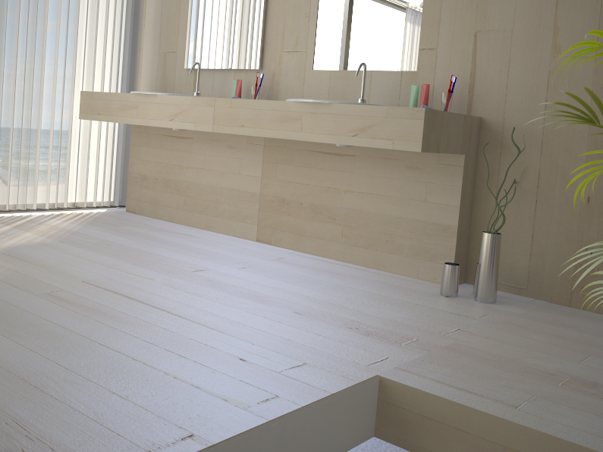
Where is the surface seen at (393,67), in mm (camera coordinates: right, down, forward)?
(462, -798, 3321)

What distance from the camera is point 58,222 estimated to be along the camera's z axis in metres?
3.89

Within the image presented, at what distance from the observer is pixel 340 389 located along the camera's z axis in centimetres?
174

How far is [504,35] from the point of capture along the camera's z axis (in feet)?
9.66

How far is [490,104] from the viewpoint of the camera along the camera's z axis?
3012mm

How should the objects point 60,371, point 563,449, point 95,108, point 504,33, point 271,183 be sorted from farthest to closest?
1. point 95,108
2. point 271,183
3. point 504,33
4. point 60,371
5. point 563,449

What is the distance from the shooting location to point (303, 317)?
2362 millimetres

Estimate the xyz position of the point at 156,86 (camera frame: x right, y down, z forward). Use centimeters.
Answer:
(-98, -94, 448)

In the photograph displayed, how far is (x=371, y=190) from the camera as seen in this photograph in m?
3.29

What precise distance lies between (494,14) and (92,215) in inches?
106

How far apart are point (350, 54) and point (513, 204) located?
3.86 feet

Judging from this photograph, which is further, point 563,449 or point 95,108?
point 95,108

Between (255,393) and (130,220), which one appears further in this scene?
(130,220)

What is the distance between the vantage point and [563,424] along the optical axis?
1.64 meters

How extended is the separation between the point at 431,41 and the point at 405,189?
0.73 metres

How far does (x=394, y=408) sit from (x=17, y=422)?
0.93 m

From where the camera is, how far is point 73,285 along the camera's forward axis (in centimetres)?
253

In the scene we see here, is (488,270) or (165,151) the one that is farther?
(165,151)

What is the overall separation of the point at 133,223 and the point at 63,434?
9.16 feet

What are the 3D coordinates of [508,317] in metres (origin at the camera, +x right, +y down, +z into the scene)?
(0.79, 0.35, 2.60)

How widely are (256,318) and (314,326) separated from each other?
0.65 feet

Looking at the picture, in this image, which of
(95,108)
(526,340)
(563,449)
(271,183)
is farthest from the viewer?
(95,108)

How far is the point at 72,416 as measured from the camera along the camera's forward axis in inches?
57.6
